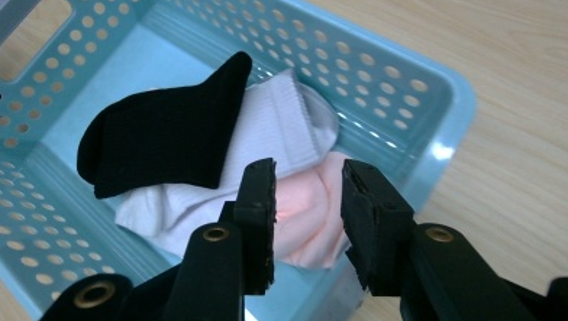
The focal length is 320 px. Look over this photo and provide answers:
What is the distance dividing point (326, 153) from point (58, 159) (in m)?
0.231

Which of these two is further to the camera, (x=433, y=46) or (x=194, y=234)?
(x=433, y=46)

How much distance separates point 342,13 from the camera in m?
0.261

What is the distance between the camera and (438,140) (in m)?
0.135

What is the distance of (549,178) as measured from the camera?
200 millimetres

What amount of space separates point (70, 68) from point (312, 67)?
20.9 centimetres

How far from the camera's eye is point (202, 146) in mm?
202

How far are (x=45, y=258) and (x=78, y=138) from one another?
0.404ft

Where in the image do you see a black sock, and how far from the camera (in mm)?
(161, 133), 221 mm

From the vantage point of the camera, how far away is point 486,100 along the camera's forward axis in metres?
0.220

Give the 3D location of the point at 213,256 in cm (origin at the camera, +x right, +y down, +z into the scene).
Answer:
(-1.4, 1.9, 6.3)

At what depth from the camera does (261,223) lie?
7.5 cm

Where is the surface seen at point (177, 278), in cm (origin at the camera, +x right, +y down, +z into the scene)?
(-1.9, 2.2, 5.7)

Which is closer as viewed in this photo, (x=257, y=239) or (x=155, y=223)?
(x=257, y=239)

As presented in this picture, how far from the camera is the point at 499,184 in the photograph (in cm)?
20.4

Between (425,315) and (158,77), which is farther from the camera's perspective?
(158,77)

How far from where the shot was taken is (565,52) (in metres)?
0.219

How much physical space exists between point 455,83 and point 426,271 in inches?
4.27
